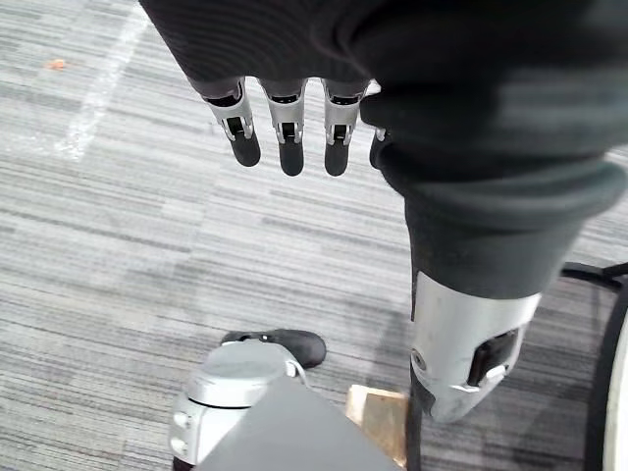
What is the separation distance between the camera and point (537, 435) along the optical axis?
1.796 feet

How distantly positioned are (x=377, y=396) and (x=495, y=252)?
547 millimetres

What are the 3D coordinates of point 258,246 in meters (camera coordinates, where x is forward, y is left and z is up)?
(0.608, 0.132, -0.004)

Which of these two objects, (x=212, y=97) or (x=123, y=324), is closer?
(x=212, y=97)

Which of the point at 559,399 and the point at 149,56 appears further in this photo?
the point at 149,56

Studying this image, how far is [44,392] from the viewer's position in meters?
0.50

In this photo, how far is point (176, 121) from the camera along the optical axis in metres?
0.67

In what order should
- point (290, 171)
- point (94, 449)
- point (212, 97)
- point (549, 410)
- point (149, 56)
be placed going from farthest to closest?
point (149, 56) > point (549, 410) > point (94, 449) > point (290, 171) > point (212, 97)

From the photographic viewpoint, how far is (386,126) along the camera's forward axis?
0.07 m

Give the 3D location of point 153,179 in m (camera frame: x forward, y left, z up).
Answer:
(0.628, 0.358, 0.139)

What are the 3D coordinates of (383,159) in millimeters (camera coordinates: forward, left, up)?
(82, -17, 24)

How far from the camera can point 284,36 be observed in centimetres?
8.1

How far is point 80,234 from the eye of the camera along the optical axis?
1.901 feet

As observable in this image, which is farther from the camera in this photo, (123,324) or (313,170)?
(313,170)

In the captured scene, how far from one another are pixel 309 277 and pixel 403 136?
54.0cm

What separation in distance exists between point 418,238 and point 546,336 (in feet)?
2.30

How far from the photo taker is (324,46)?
79 millimetres

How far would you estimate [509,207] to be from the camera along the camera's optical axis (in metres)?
0.06

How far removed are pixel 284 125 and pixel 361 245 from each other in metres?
0.47

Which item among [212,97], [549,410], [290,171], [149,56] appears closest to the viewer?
[212,97]

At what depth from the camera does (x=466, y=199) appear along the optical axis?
0.07m

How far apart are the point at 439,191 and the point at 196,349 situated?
1.882 feet

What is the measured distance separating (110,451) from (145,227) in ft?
1.28
